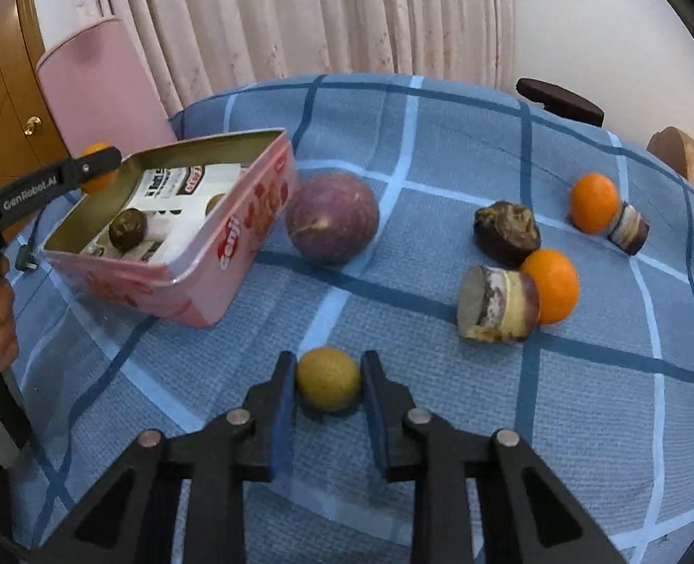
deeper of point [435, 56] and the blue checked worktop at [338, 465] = point [435, 56]
